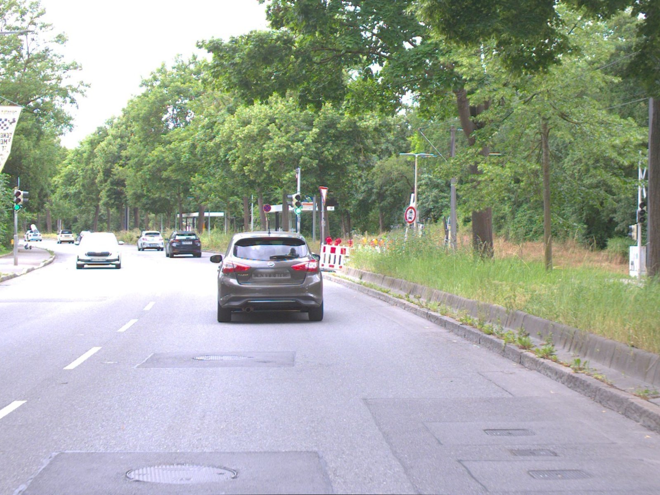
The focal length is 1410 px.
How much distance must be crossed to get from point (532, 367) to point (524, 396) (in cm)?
275

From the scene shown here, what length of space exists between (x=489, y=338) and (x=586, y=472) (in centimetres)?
1000

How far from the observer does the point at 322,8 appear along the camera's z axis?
3159 centimetres

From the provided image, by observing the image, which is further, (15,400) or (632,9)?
(632,9)

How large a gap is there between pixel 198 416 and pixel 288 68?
2455 centimetres

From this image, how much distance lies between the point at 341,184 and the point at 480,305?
1730 inches

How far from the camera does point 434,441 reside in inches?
404

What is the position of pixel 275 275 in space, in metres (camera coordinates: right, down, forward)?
(-0.87, 0.44, 22.45)

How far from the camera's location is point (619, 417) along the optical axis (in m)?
11.5

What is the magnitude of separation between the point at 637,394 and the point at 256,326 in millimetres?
11494

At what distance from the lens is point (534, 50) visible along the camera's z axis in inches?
717

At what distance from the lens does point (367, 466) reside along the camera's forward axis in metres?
9.22

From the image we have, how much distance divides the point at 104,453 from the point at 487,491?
9.51 feet

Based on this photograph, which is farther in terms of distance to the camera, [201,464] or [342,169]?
[342,169]

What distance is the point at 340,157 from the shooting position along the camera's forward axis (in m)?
62.0

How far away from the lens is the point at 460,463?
30.6 ft

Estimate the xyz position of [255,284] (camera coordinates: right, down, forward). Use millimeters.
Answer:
(-1182, 581, 22460)

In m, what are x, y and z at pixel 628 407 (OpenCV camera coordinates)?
(2.46, 1.32, 11.70)

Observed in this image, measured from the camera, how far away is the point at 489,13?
1829 cm

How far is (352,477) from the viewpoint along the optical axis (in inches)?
346

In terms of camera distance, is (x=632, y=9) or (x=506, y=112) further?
(x=506, y=112)

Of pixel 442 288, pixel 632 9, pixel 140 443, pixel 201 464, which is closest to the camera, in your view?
pixel 201 464

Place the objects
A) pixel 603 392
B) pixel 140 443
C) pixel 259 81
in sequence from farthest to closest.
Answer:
pixel 259 81 → pixel 603 392 → pixel 140 443
